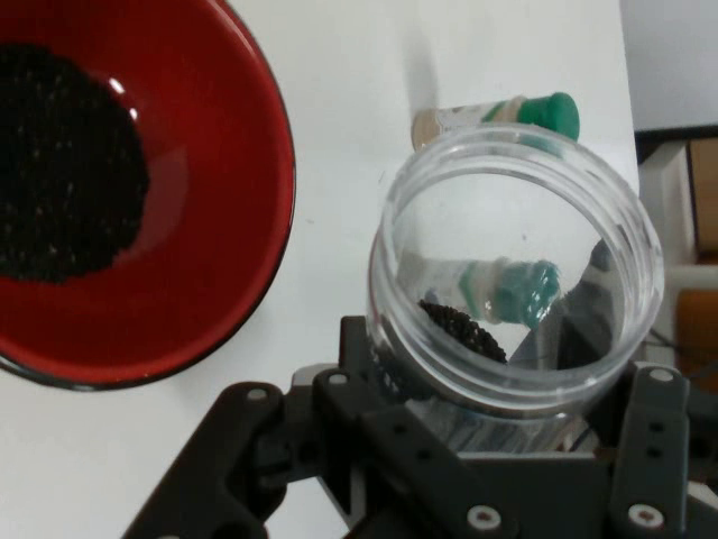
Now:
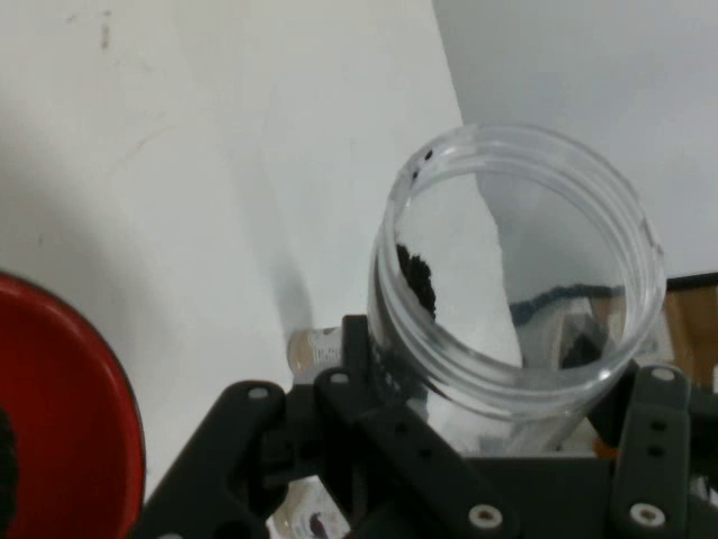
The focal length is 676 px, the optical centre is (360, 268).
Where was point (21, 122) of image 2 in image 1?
out of view
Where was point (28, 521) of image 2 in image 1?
[183, 231]
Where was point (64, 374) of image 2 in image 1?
[221, 86]
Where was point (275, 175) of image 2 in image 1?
out of view
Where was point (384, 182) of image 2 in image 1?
out of view
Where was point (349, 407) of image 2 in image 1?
on the gripper
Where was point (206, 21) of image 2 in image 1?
out of view
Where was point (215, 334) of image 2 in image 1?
[347, 95]
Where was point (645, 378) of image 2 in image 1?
on the gripper
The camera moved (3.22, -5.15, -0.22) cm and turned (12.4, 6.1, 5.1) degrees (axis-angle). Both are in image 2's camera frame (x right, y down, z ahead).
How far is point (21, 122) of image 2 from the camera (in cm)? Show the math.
Same point in image 1: out of view, so can't triangulate
Depth by eye: about 33.4 cm
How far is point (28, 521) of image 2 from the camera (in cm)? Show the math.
Same point in image 1: (183, 231)
Lens distortion: small
Without the rotation = (183, 231) rotated by (-12.4, -6.1, -5.1) degrees = (104, 400)
Parallax in y = 400 - 521 = -121 px
Pixels from centre = 400 - 268 = 132 px
Depth = (focal length * move down - pixels from centre * move ahead) / parallax = (676 * (-5.15) - 132 * (-0.22)) / (-121) = (-3481.4 - (-29.04)) / (-121) = -3452.36 / (-121) = 28.5 cm
